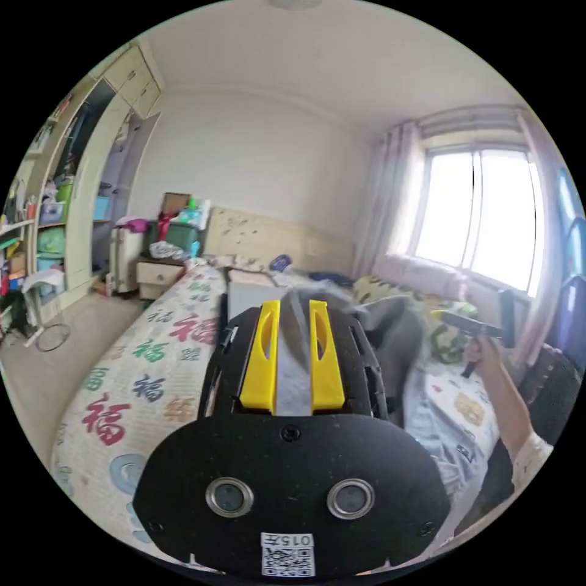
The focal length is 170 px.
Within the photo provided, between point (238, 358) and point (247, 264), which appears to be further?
point (247, 264)

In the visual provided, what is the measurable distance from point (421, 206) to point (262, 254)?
1.926 metres

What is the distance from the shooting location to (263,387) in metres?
0.066

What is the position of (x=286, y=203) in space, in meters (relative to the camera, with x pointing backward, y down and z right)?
(-1.812, -1.111, -0.120)

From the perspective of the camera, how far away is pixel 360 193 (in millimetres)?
2035

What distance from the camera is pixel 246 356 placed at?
0.258 ft

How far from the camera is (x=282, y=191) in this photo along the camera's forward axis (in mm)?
1749

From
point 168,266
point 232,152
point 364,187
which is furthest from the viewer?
point 364,187

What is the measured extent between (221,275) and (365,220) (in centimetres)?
184.8

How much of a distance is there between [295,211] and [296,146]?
0.851m

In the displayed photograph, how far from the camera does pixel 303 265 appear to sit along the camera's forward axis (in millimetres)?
2085

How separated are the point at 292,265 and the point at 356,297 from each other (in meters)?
0.952

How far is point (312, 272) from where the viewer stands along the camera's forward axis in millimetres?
2001

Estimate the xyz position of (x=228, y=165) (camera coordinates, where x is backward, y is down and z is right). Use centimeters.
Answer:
(-144.7, -145.5, -74.4)

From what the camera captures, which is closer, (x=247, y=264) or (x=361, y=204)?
(x=247, y=264)

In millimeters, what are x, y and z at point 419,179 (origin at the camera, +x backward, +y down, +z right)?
(-1354, -1358, 1380)

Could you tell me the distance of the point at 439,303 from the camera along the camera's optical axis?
29.77 inches

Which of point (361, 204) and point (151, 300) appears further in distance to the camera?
point (361, 204)

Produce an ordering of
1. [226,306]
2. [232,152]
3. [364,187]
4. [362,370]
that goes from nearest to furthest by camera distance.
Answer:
[362,370] → [226,306] → [232,152] → [364,187]

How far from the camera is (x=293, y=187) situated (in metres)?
1.769

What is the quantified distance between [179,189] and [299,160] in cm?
141.3

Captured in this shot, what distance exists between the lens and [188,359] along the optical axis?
372mm

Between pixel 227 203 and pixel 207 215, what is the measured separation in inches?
9.80
